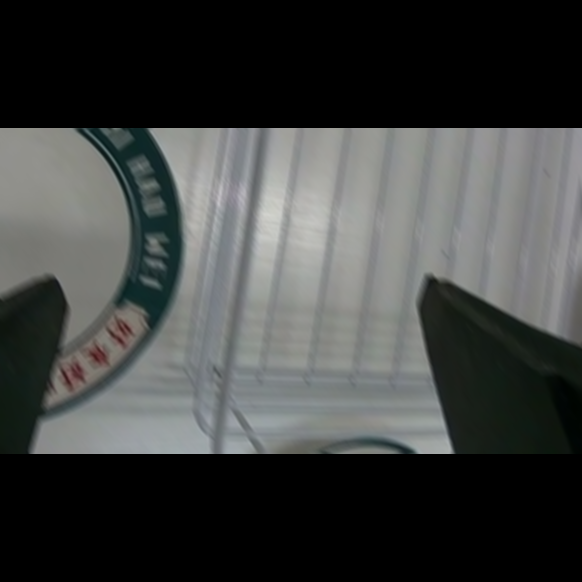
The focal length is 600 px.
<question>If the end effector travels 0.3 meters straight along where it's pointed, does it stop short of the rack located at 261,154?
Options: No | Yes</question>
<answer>No</answer>
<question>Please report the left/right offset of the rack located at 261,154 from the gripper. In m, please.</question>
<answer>Right: 0.005 meters.</answer>
